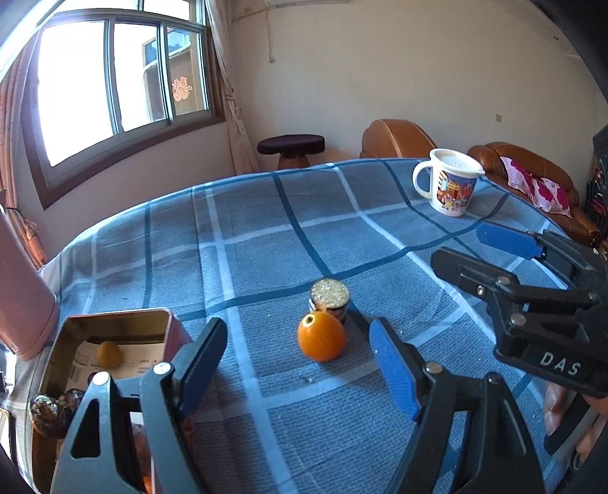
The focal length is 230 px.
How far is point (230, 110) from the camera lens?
1.821 m

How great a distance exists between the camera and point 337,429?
12.3cm

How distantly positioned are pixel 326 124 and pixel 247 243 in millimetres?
2226

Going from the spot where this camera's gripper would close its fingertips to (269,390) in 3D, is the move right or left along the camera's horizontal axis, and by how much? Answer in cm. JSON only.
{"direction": "left", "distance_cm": 2.0}

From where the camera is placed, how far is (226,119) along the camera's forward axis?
1869 millimetres

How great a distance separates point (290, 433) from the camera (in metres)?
0.121

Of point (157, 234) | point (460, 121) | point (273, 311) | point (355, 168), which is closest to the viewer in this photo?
point (273, 311)

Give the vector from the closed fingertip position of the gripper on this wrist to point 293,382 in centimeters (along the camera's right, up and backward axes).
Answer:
(-0.3, -5.5, -2.2)

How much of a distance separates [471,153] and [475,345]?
8.460 ft

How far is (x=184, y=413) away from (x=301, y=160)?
2047 mm

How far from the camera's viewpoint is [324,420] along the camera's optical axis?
128 mm

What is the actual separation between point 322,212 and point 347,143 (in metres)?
2.164

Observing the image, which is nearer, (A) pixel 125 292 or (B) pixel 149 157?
(A) pixel 125 292

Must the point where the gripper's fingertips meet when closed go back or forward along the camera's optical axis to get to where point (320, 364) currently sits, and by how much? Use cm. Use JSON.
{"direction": "forward", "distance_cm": 3.3}

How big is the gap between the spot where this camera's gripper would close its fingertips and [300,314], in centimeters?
7.5

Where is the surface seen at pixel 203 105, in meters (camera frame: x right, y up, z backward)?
(-0.852, 1.412, -1.649)

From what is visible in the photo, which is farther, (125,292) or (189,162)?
(189,162)

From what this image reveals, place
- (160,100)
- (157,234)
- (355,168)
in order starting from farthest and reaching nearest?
(160,100), (355,168), (157,234)

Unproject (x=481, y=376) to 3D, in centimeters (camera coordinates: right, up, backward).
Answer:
(15.2, -9.6, -12.8)

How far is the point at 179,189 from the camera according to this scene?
4.774 ft

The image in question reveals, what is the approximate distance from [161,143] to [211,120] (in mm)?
689

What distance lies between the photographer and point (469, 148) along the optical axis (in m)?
1.798

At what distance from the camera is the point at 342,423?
12.5 centimetres

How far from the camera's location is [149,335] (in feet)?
0.570

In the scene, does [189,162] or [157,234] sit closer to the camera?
[157,234]

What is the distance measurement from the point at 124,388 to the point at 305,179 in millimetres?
342

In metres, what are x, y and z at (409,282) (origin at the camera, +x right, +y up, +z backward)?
(0.118, -0.024, -0.224)
